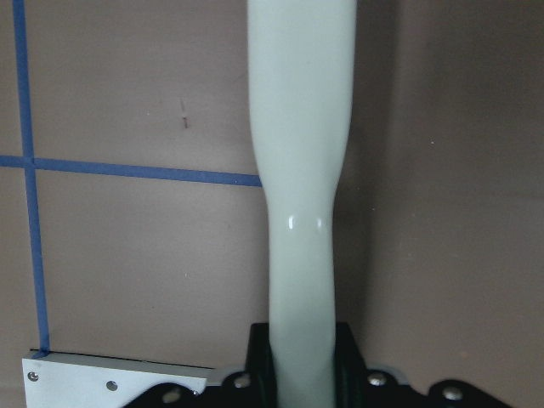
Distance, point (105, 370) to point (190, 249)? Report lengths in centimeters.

~15.2 cm.

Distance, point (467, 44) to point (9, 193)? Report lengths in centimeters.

~41.0 cm.

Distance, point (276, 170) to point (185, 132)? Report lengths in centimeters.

~20.6 cm.

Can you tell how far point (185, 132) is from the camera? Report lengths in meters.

~0.334 m.

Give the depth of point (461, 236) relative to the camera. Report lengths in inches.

~13.3 in.

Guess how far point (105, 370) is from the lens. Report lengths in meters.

~0.385 m.

